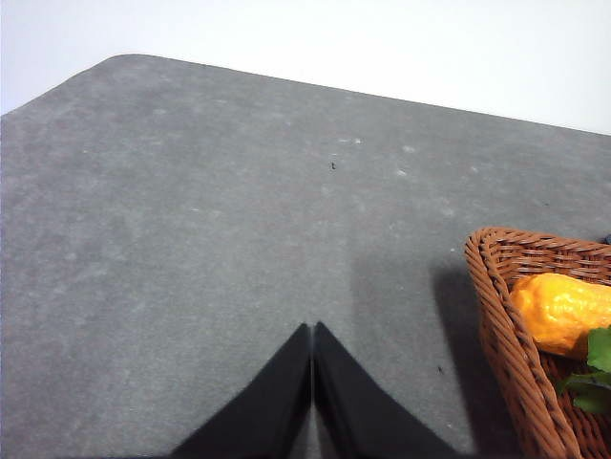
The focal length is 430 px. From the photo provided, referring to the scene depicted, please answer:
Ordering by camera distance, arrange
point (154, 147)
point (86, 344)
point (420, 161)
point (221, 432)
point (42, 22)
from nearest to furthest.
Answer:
point (221, 432) < point (86, 344) < point (154, 147) < point (420, 161) < point (42, 22)

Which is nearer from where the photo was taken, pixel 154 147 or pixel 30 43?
pixel 154 147

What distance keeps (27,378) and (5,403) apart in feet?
0.051

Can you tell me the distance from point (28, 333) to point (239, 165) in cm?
24.9

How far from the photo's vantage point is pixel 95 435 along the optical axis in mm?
206

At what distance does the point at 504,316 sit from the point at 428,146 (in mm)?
385

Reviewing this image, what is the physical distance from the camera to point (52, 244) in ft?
1.008

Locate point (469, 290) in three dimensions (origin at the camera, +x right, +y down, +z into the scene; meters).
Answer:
(0.118, 0.048, 0.340)

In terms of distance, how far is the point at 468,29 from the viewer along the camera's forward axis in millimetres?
661

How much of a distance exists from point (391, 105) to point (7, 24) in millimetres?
623

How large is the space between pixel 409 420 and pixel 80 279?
269mm

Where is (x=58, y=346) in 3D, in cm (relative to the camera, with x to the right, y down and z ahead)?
(-14.4, 6.5, 24.2)

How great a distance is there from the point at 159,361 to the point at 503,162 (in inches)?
19.27

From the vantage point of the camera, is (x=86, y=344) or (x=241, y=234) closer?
(x=86, y=344)

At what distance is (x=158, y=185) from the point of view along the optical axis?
39.0cm

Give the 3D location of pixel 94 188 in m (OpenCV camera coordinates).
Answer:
(-0.190, -0.034, 0.371)

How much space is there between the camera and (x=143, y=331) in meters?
0.259

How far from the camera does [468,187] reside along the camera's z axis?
491 mm

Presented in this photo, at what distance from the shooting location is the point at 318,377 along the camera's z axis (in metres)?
0.101

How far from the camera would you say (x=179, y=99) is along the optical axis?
56.6 cm

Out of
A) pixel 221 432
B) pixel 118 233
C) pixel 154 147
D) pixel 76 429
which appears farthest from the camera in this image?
pixel 154 147

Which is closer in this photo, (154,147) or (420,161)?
(154,147)

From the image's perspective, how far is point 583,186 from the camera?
0.541 metres
